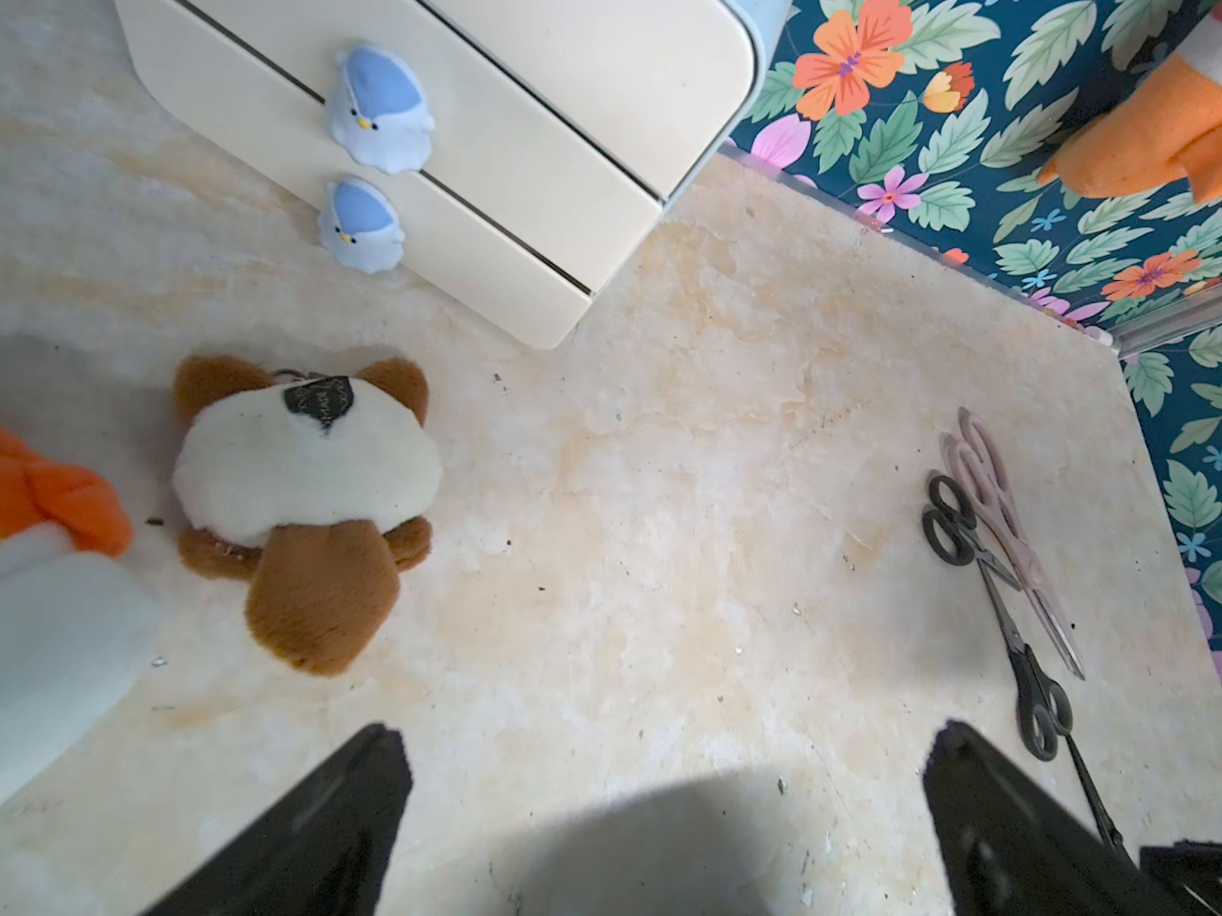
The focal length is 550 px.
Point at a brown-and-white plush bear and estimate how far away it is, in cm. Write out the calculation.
Pixel: (309, 469)
Edge pixels: (304, 670), (308, 376)
Size in the image = sqrt((308 - 304)**2 + (670 - 376)**2) = 294 px
Physical size ~ 8.7 cm
Distance from the camera = focal length * physical size / size in the image = 550 * 8.7 / 294 = 16.3 cm
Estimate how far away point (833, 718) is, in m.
0.297
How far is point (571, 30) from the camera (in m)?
0.145
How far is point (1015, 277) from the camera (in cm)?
60.9
